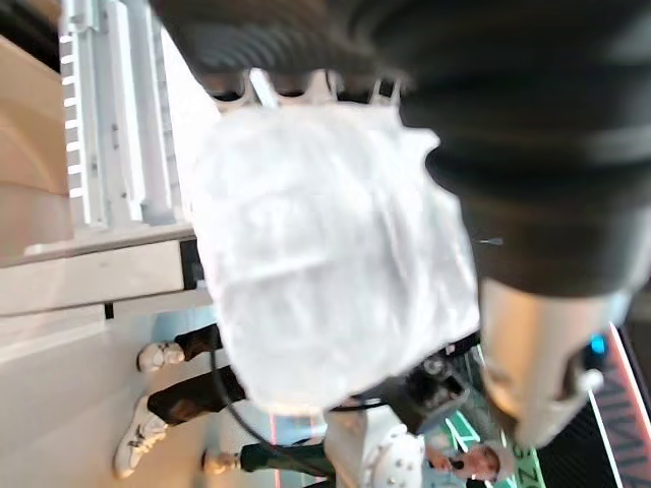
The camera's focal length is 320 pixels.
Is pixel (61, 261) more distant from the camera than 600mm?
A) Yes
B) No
B)
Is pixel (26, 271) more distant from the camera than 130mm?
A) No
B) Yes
B)
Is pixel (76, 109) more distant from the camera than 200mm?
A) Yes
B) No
A)
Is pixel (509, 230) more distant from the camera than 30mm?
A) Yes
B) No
A)
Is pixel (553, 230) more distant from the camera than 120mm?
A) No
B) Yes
A)
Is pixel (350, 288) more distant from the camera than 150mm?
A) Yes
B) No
B)
